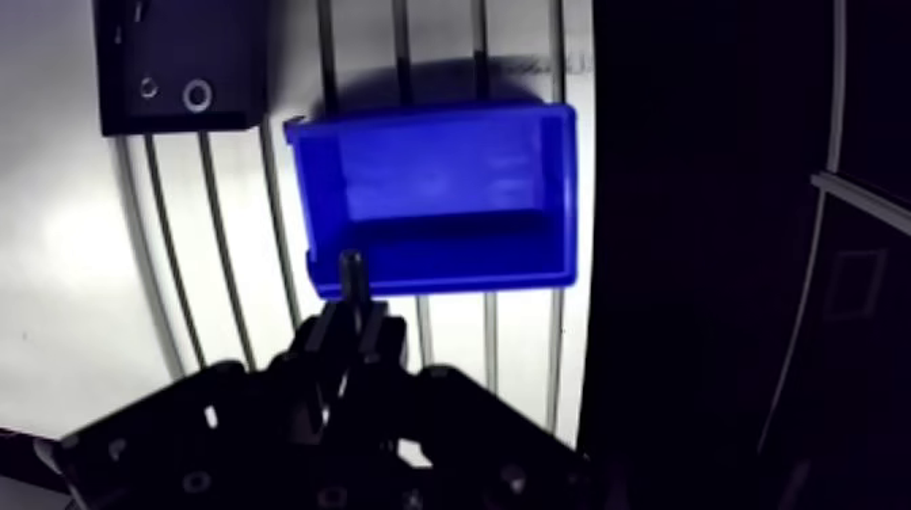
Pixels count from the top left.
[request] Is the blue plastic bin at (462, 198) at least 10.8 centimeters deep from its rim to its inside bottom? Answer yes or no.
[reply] no
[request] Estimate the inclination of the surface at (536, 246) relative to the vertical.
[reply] 8 deg
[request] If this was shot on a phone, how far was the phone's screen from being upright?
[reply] 69 deg
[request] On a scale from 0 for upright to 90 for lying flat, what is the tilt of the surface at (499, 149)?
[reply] 89 deg
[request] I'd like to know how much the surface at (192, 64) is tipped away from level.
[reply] 2 deg
